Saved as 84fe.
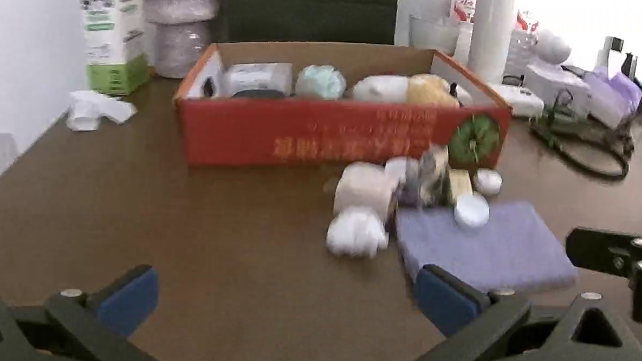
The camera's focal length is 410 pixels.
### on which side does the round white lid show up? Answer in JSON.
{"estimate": "right"}

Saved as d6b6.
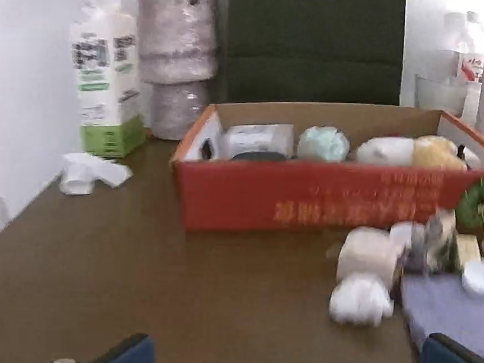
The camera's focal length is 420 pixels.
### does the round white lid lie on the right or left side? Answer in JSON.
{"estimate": "right"}

